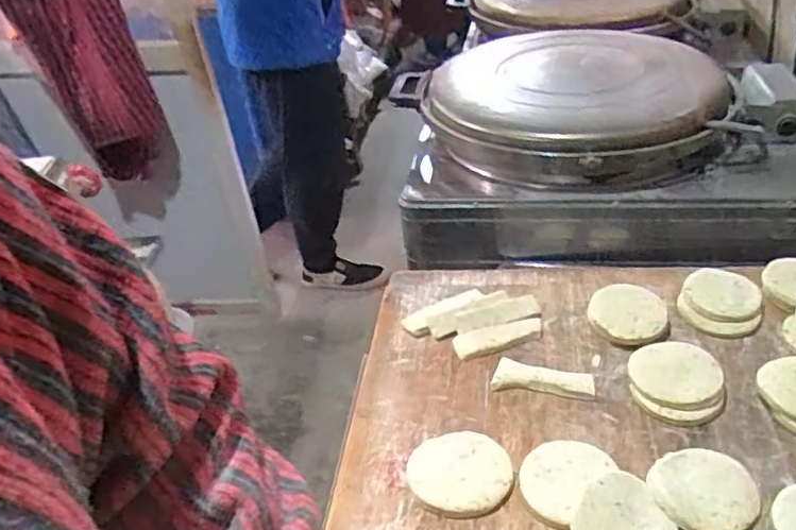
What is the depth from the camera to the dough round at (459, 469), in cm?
51.6
